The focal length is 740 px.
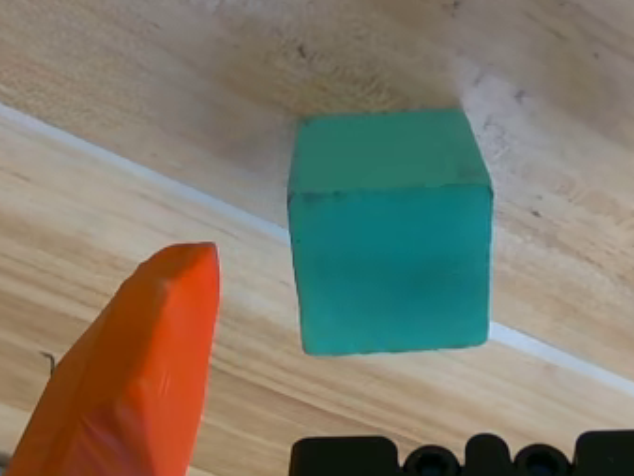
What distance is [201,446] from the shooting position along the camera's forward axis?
9.19 inches

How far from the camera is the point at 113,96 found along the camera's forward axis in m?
0.177

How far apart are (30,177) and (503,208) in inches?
4.66

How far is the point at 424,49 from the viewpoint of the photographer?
16.8cm

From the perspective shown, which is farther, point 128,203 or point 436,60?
point 128,203

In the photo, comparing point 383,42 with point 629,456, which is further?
point 383,42

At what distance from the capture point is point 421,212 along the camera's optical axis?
0.468ft

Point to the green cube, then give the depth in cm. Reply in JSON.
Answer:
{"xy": [389, 231], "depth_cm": 14.5}

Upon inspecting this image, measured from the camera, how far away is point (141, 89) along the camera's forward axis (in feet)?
0.577

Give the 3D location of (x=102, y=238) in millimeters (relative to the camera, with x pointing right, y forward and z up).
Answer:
(-55, 197, 0)

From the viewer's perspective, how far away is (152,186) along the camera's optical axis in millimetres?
189

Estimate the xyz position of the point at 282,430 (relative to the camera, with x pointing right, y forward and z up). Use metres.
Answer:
(-0.010, 0.229, -0.059)

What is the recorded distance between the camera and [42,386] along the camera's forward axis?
0.223m

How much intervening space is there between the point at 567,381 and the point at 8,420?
0.167 meters

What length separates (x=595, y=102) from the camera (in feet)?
0.564

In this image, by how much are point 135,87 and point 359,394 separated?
4.25 inches

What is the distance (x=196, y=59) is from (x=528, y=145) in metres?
0.082

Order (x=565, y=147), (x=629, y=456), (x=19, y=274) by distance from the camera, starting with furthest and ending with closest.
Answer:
(x=19, y=274) > (x=565, y=147) > (x=629, y=456)
